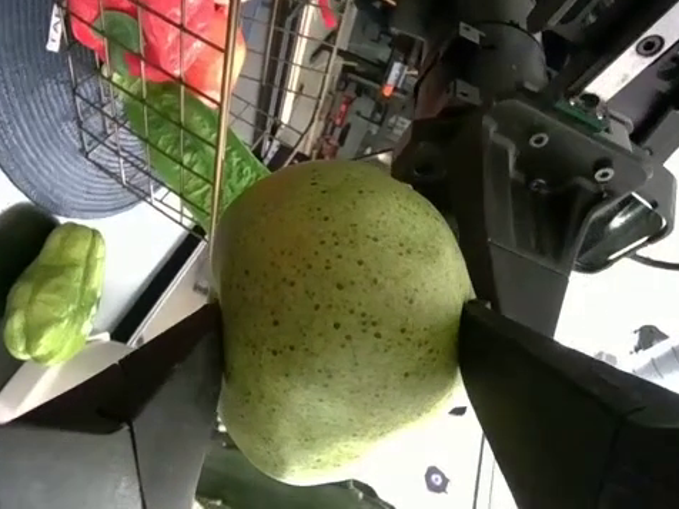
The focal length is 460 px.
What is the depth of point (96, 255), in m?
0.343
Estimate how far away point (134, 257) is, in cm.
51.5
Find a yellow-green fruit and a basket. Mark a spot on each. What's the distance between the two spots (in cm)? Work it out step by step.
Yellow-green fruit: at (344, 288), depth ≈ 9.1 cm
Basket: at (293, 29), depth ≈ 63.7 cm
Difference in the image plane ≈ 31.2 cm
Depth difference = 63.7 − 9.1 = 54.6 cm
Distance = √(difference in the image plane² + depth difference²) = √(31.2² + 54.6²) = 62.9 cm
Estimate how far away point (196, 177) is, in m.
0.305
